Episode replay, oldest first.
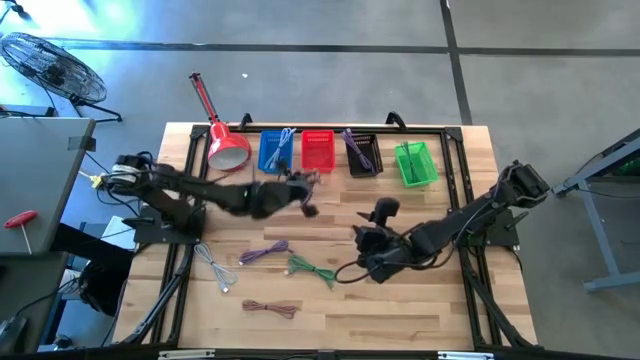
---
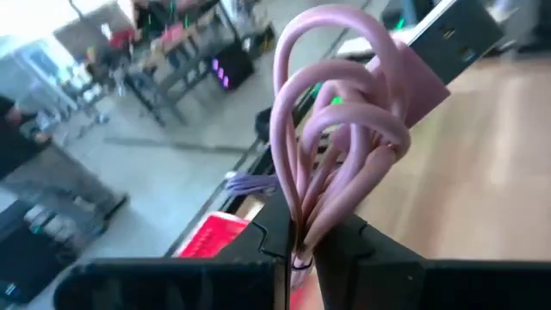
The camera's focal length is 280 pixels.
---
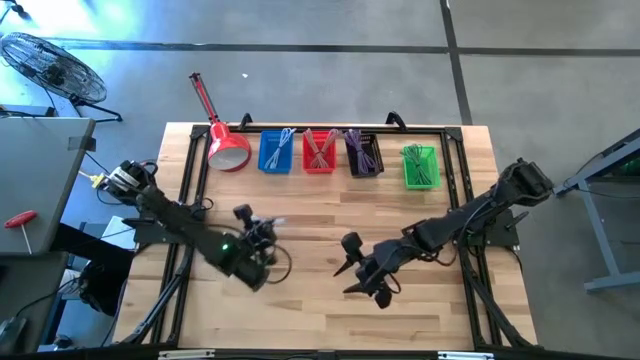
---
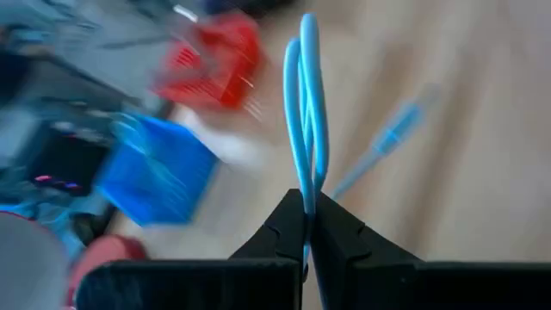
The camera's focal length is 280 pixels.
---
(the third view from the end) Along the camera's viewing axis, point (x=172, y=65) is 3.51 meters out.
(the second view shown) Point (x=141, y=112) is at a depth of 4.15 meters.
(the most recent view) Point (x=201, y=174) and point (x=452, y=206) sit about 0.25 meters from each other.
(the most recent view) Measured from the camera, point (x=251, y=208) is 0.27 meters away.
